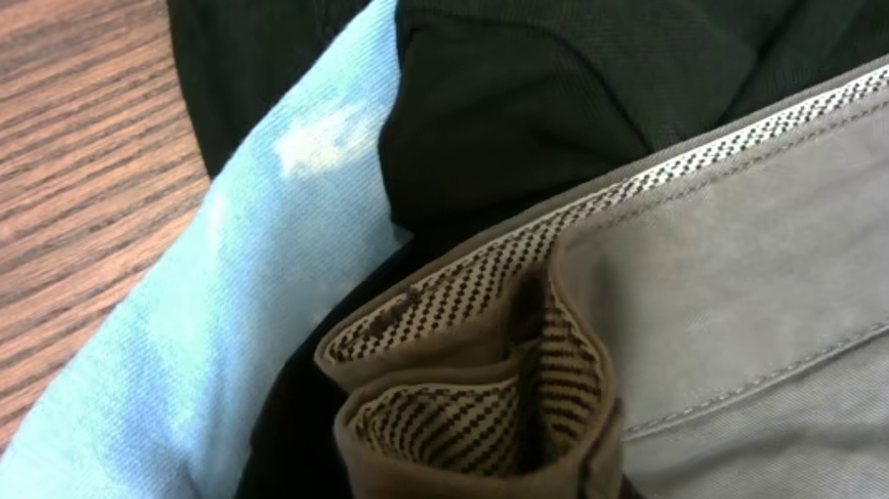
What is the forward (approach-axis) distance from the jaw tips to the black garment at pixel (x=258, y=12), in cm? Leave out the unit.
3.4
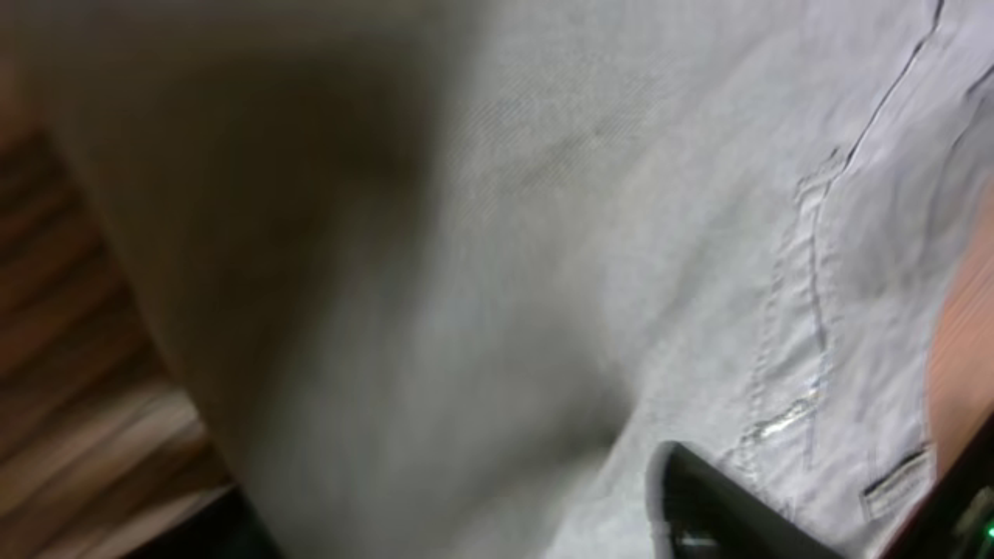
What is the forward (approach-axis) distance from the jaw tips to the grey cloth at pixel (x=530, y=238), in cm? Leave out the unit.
3.3
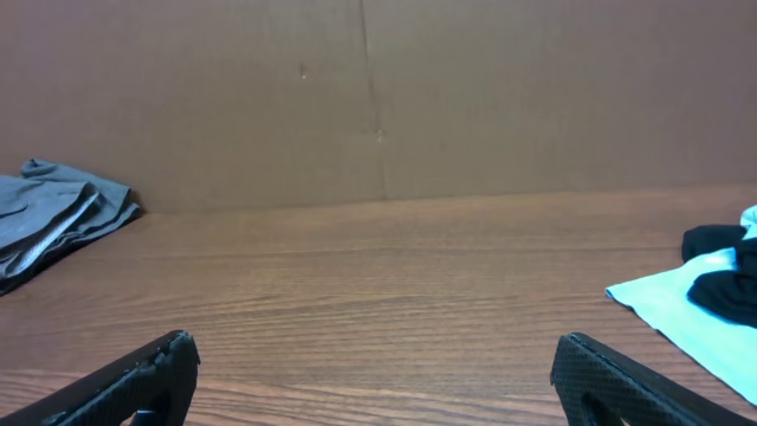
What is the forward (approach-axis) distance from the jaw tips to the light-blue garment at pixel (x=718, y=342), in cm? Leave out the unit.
16.1
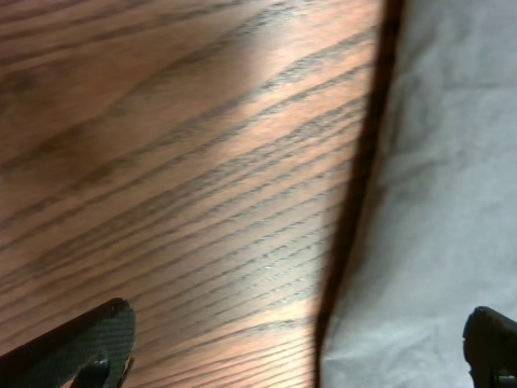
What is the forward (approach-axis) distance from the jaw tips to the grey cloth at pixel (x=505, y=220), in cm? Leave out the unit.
7.8
